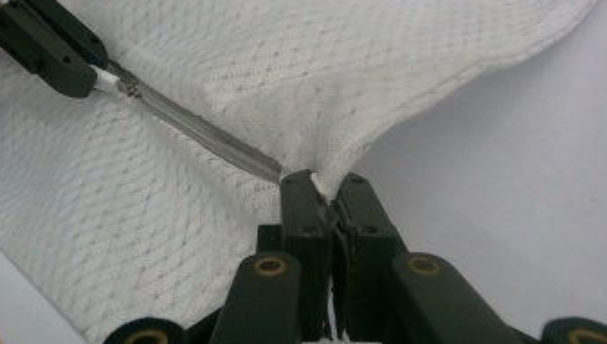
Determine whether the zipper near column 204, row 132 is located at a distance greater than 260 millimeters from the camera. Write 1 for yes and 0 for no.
0
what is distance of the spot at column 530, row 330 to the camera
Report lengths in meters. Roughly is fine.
0.13
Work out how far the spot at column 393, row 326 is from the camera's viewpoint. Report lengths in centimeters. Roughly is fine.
7
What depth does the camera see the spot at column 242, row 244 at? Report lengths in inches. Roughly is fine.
6
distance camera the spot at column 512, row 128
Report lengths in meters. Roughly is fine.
0.17
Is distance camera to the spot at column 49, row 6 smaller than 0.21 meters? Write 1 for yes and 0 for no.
1
